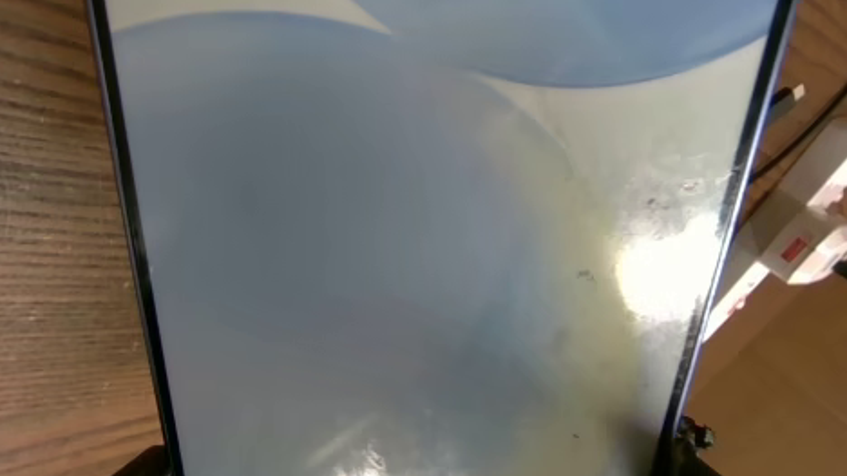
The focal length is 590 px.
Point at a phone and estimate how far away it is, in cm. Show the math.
Pixel: (428, 256)
Edge pixels: (138, 271), (719, 271)
Size in the image = 719 - 138 = 581 px
Real size: about 7.6 cm
Distance from the camera = focal length * real size / size in the image = 590 * 7.6 / 581 = 7.7 cm
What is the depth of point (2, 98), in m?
0.12
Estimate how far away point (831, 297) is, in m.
0.74
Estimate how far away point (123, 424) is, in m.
0.21
